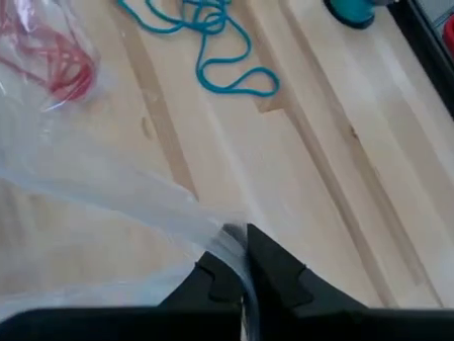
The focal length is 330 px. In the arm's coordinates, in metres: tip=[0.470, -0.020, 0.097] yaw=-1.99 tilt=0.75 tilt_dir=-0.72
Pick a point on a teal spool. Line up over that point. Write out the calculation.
Teal spool: pixel (353, 15)
Going straight down, the gripper lands at: (183, 267)
Gap right in the image ≈ 0.167 m
Gap up in the image ≈ 0.257 m
Image right, in the arm's axes = (cos(yaw), sin(yaw)) = (cos(-1.99), sin(-1.99)) = (-0.407, -0.913)
Image up, in the arm's axes = (-sin(yaw), cos(yaw)) = (0.913, -0.407)
Move = gap right × image right + gap up × image up = 0.167 × (-0.407, -0.913) + 0.257 × (0.913, -0.407) = (0.167, -0.257) m
Target = tip + move = (0.470, -0.020) + (0.167, -0.257) = (0.637, -0.277) m
Distance to move = √(0.167² + (-0.257)²) = 0.306 m
Lined up already (within 0.02 m)? 0.306 ≥ 0.02, so no
